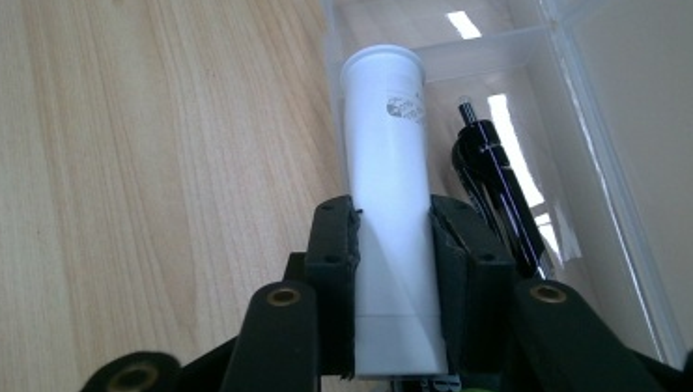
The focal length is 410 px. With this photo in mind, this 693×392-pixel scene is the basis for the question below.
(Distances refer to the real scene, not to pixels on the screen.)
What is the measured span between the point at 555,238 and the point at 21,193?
0.190 meters

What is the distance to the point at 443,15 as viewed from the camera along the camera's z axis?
15.3cm

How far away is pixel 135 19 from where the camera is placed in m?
0.172

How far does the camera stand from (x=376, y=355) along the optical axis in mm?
75

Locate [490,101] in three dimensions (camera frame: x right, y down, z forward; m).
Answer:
(0.050, -0.033, 0.140)

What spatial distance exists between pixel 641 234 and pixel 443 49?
0.294ft

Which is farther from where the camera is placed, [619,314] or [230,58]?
[230,58]

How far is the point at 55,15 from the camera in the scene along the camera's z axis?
178 millimetres

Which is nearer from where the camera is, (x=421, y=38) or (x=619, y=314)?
(x=619, y=314)

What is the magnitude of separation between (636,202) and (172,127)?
16.1 cm

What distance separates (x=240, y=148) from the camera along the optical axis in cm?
14.8

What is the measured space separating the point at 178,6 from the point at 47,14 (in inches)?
2.36

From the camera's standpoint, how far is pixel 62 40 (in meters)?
0.173

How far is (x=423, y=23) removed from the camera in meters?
0.153

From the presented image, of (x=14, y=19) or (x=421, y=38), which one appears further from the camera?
(x=14, y=19)

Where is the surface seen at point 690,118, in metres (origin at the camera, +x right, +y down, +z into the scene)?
(0.112, -0.025, 0.129)

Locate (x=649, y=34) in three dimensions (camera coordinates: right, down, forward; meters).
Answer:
(0.106, -0.057, 0.140)

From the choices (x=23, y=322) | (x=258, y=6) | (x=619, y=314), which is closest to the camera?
(x=619, y=314)

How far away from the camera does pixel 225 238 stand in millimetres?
139

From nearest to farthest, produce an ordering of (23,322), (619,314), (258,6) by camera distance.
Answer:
(619,314)
(23,322)
(258,6)

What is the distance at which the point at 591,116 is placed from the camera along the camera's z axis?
134 millimetres

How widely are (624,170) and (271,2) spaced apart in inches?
5.65
